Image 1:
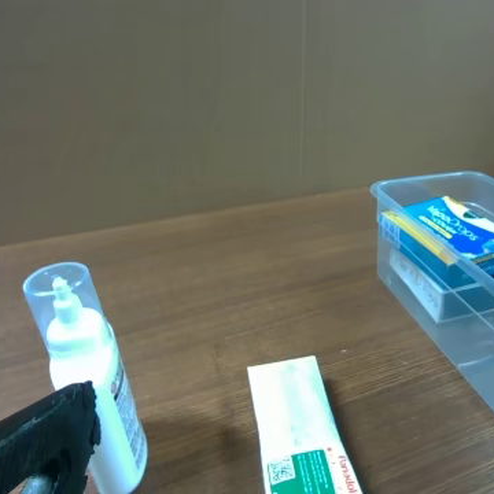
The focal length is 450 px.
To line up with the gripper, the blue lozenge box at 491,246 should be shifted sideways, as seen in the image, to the left.
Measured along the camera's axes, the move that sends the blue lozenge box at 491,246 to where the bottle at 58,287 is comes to 268 mm left, 20 mm down and 164 mm back.
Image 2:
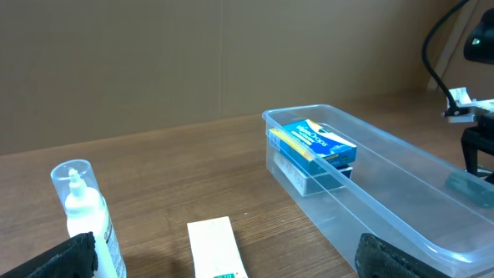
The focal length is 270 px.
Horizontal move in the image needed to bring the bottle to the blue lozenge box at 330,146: right.
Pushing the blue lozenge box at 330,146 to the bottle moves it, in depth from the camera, closer
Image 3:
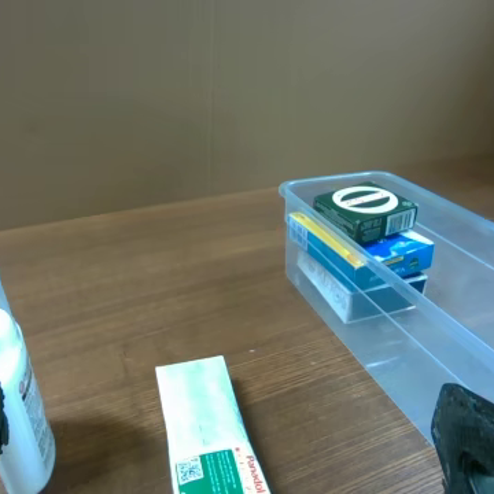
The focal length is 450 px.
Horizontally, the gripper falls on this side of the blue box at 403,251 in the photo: left
